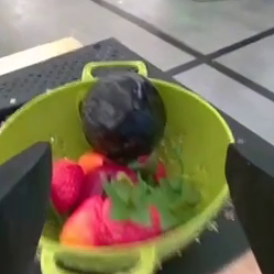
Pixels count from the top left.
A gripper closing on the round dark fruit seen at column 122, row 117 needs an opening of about 6 cm.
